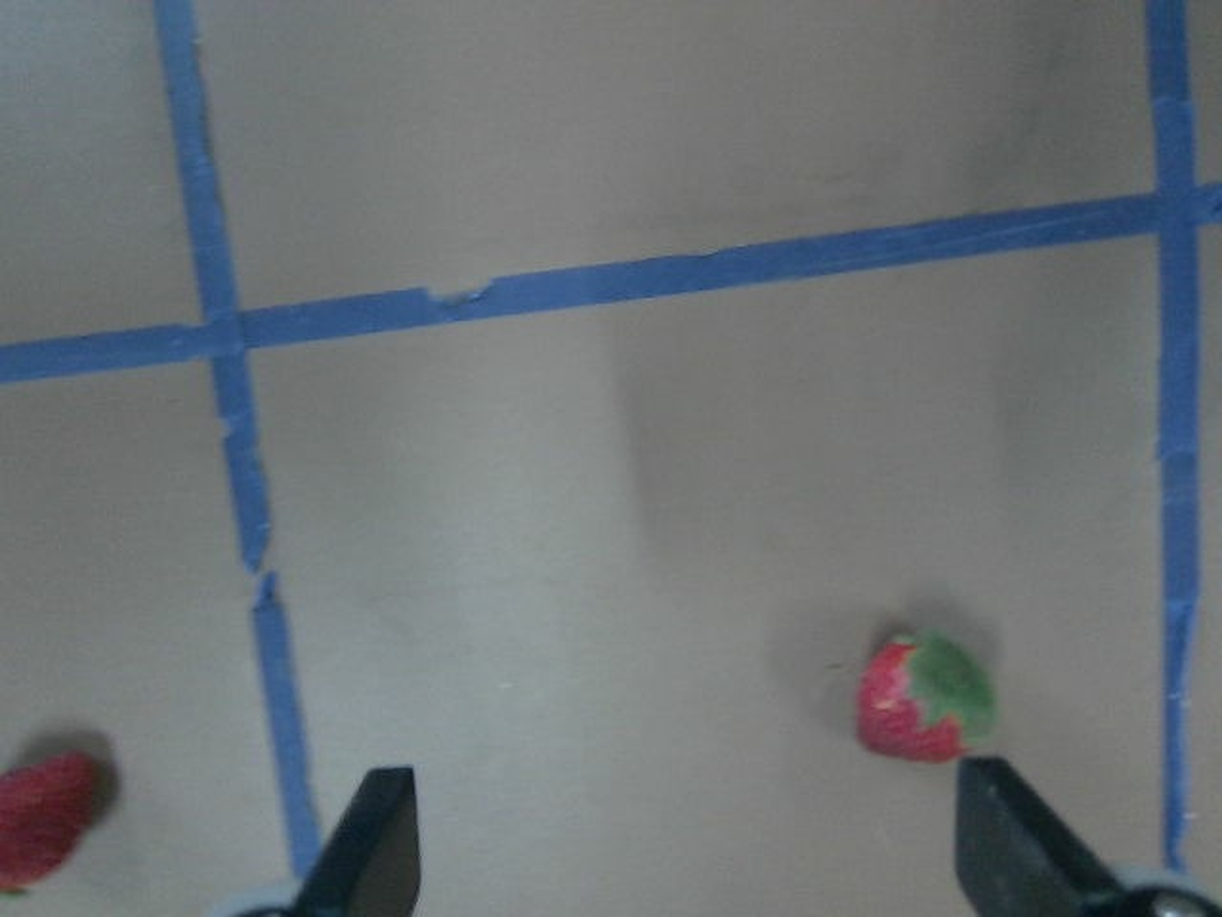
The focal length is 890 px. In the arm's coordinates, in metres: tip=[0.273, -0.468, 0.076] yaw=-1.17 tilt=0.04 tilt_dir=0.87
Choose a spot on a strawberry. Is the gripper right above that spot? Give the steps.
Strawberry: at (923, 696)
Going straight down, the gripper lands at: (667, 657)
Gap right in the picture ≈ 0.060 m
Gap up in the picture ≈ -0.004 m
Picture right, in the arm's axes = (cos(yaw), sin(yaw)) = (cos(-1.17), sin(-1.17)) = (0.390, -0.921)
Picture up, in the arm's axes = (-sin(yaw), cos(yaw)) = (0.921, 0.390)
Move = gap right × picture right + gap up × picture up = 0.060 × (0.390, -0.921) + (-0.004) × (0.921, 0.390) = (0.020, -0.057) m
Goal = tip + move = (0.273, -0.468) + (0.020, -0.057) = (0.293, -0.525) m
Length of the move = √(0.020² + (-0.057)²) = 0.060 m
Lined up (within 0.02 m)? 0.060 ≥ 0.02, so no
